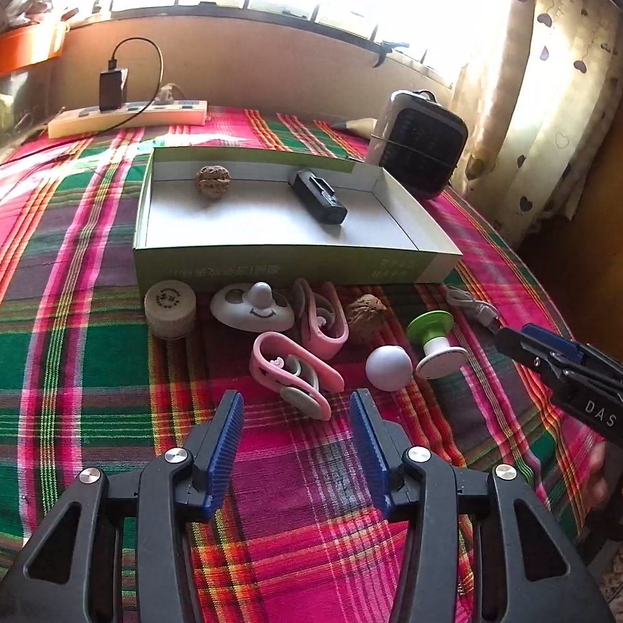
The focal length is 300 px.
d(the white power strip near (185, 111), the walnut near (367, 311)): 39 centimeters
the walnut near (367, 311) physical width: 2 centimeters
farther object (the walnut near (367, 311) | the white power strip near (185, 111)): The white power strip
